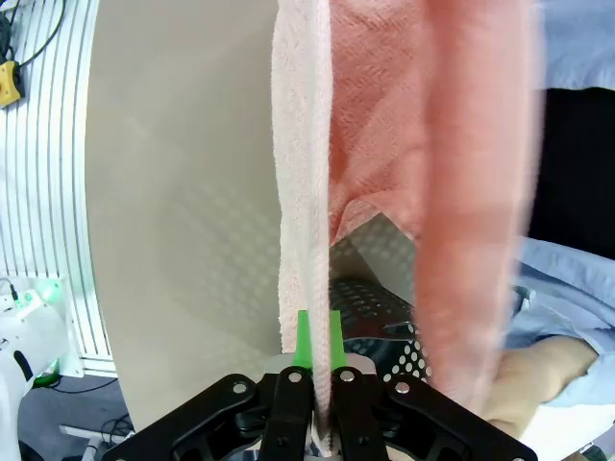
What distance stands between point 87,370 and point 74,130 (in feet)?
1.68

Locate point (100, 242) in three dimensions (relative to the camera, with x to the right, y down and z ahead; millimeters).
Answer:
(-304, 8, 442)

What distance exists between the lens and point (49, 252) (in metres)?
0.56

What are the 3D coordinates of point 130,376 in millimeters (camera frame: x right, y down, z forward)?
(-302, 236, 498)

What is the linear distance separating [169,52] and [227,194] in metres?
0.22

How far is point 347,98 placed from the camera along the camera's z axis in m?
0.45

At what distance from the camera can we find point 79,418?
1450 mm

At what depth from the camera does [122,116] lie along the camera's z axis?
1.339 ft

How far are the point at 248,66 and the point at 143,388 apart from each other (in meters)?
0.53

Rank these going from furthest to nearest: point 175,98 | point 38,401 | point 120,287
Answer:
point 38,401 → point 120,287 → point 175,98

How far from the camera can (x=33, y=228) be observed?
0.54 meters

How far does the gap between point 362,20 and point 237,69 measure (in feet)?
0.61

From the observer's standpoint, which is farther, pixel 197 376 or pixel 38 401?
pixel 38 401

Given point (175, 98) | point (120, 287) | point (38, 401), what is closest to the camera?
point (175, 98)

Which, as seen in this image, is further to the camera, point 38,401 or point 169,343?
point 38,401

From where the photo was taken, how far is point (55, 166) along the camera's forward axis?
52.5 centimetres

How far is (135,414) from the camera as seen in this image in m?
0.52

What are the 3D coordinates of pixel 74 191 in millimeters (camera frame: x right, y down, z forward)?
(-441, -85, 544)

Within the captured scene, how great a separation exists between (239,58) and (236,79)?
0.03 m

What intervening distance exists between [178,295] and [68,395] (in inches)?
65.07

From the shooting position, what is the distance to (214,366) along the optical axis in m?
0.52

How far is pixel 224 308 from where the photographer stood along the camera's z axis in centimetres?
49.7

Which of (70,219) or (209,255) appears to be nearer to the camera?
(209,255)
